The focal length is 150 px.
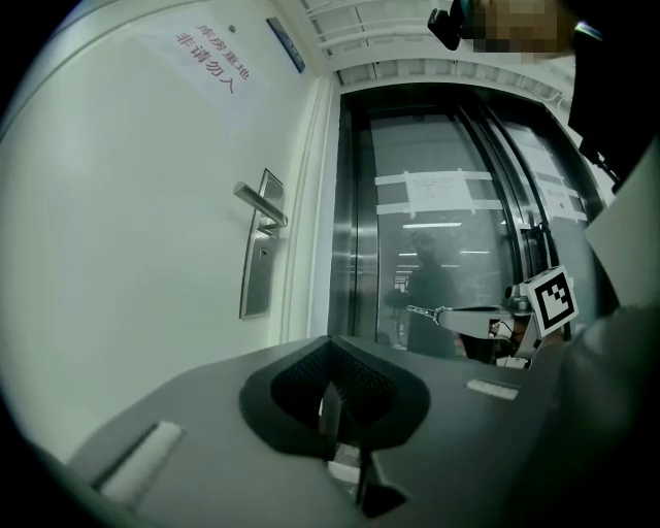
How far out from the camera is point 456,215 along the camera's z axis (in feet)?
1.974

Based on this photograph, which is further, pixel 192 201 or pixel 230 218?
pixel 230 218

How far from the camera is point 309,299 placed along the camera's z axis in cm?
40.7

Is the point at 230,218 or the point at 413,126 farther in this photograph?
the point at 413,126

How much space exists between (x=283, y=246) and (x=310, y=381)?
1.034 feet

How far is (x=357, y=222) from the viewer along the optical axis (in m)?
0.757

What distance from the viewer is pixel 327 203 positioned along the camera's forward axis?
604 millimetres

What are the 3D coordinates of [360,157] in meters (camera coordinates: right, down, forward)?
(0.179, -0.628, 0.834)

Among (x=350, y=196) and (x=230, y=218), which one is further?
(x=350, y=196)

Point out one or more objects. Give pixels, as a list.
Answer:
- small jagged key (417, 309)

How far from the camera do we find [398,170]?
2.455 feet

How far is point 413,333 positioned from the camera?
58.5cm

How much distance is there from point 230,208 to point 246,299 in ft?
0.567

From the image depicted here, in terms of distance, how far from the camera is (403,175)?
28.82 inches

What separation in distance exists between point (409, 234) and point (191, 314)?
2.558 ft

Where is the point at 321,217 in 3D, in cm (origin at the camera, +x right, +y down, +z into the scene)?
(-3.5, -16.0, 55.5)

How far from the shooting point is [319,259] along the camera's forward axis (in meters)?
0.529

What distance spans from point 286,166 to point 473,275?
0.823 meters
